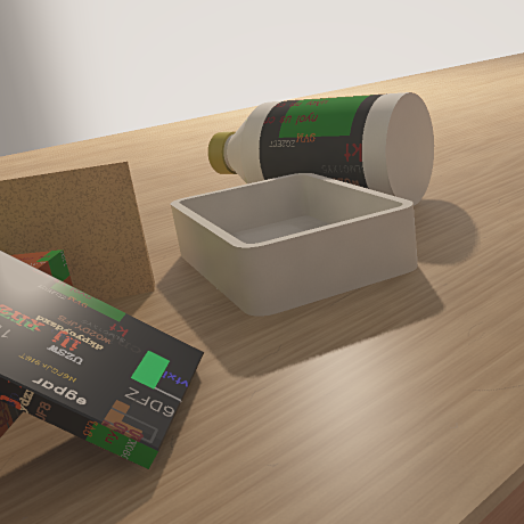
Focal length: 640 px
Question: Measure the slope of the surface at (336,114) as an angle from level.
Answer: 38°

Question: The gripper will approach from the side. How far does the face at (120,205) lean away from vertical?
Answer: 10°

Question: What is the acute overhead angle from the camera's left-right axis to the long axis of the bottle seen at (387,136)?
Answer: 38°

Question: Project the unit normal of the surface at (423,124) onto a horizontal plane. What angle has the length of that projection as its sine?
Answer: 90°

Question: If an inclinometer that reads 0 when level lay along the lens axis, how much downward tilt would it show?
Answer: 18°

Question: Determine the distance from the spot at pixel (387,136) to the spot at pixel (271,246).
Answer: 13.3 cm

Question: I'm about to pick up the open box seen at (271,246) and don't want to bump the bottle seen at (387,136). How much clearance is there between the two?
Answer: 0.9 cm

